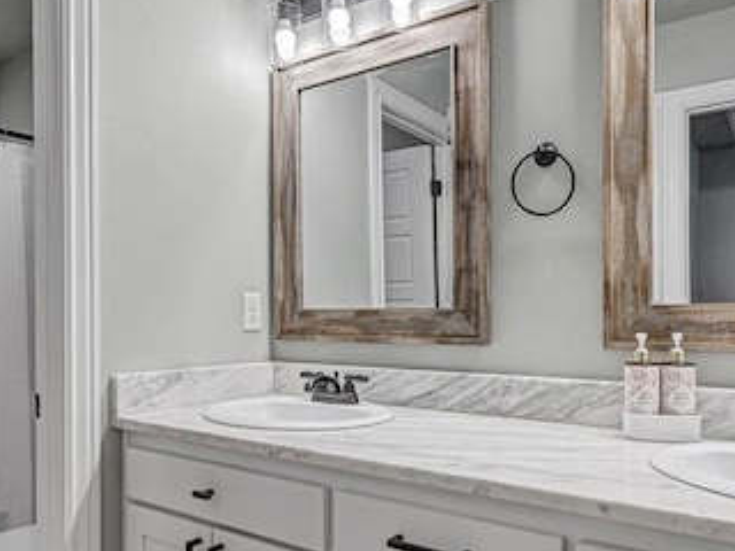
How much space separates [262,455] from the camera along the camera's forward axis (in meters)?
1.28

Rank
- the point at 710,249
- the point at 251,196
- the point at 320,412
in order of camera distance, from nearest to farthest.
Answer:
1. the point at 710,249
2. the point at 320,412
3. the point at 251,196

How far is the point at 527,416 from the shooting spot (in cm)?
156

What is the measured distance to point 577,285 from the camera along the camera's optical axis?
155cm

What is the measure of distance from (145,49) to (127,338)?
75 cm

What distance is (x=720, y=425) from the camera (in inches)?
51.4

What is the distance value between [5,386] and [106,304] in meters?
1.27

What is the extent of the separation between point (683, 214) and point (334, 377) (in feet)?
3.25

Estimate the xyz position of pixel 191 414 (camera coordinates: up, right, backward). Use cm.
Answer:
(-36, -44, -164)

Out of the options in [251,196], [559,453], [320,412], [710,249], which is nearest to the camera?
[559,453]

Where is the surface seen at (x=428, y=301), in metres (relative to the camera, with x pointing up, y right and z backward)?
(-0.08, 0.17, -1.79)

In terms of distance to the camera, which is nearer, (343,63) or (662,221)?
(662,221)

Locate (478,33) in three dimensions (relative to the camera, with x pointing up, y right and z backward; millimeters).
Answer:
(614, 287, -1730)

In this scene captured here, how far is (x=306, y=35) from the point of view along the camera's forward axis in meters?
2.10

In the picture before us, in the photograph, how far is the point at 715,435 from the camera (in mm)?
1308

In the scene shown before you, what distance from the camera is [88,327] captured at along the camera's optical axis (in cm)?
157

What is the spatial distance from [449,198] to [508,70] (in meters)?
0.35

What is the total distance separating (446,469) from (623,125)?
0.90m

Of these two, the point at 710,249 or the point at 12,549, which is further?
the point at 12,549

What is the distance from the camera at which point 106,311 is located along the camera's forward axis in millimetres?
1620

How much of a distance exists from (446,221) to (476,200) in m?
0.10

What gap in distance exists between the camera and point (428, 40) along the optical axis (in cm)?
183
